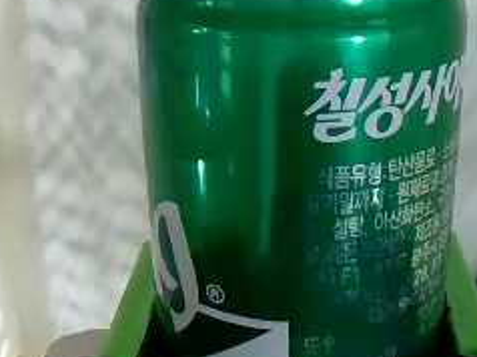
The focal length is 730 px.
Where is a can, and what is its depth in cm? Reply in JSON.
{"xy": [299, 67], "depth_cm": 9.4}
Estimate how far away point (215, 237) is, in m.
0.10
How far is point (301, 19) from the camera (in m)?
0.09
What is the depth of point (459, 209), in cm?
20.5
